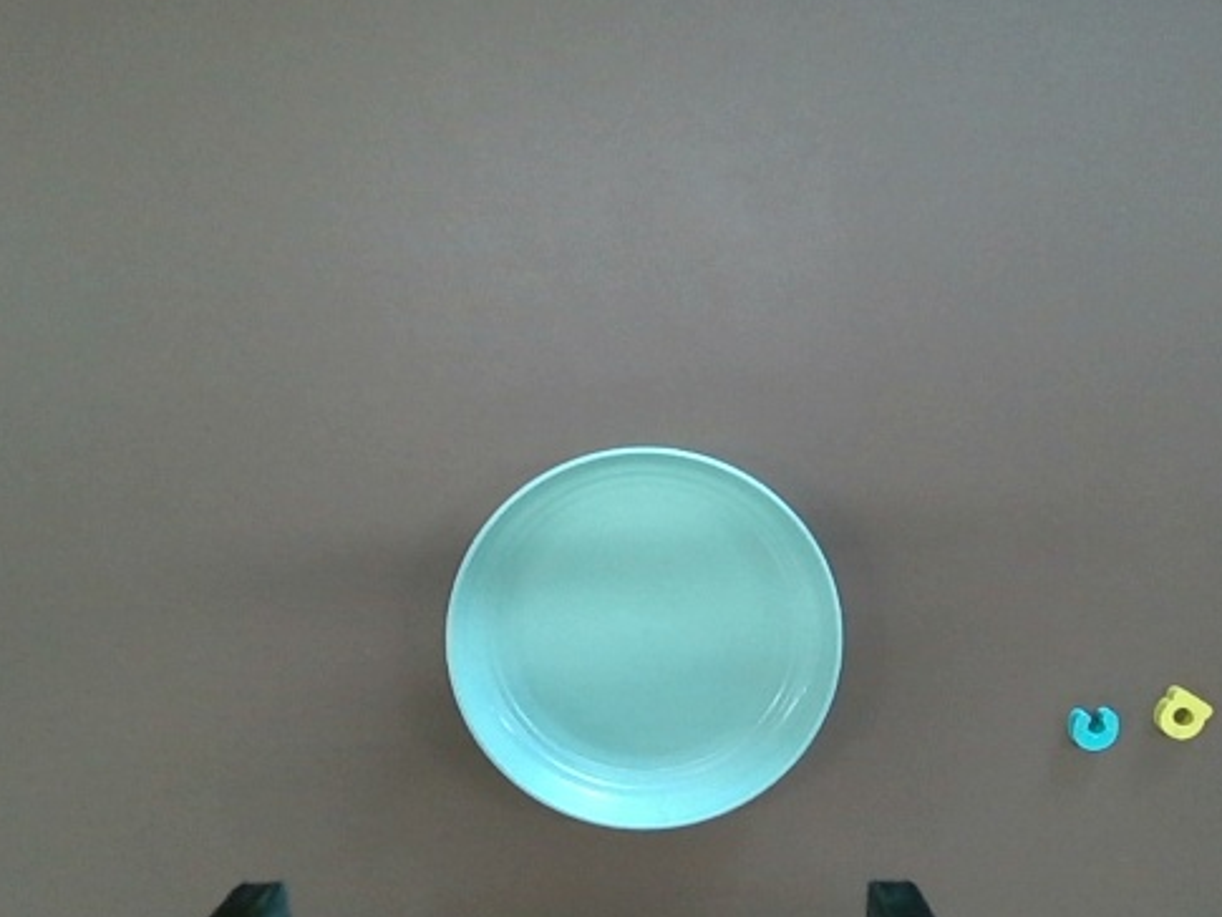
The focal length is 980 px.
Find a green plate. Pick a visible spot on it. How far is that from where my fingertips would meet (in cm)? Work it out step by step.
Where the fingertips would meet: at (581, 904), depth ≈ 16.4 cm
Green plate: at (643, 626), depth ≈ 51.0 cm
Ahead = object depth - fingertip depth = 51.0 - 16.4 = 34.6 cm
Right of the fingertips ≈ 1.1 cm
Down from the fingertips ≈ -1.5 cm
Total distance = √(ahead² + right² + down²) = √(34.6² + 1.1² + (-1.5)²) = 34.6 cm
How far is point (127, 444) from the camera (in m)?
0.494
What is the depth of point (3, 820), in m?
0.529
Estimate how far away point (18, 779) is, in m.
0.525
